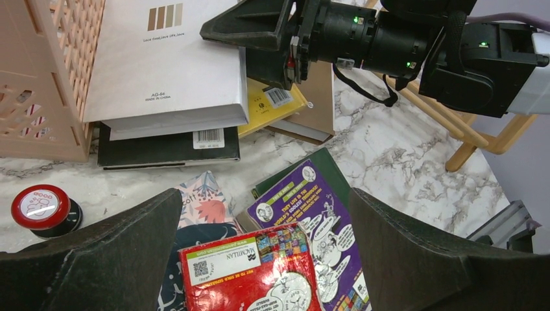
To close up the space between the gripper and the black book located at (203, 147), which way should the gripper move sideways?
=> left
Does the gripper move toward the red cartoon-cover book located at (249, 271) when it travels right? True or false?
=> false
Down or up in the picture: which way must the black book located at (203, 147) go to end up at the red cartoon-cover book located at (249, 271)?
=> down
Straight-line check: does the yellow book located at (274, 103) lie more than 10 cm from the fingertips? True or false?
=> true
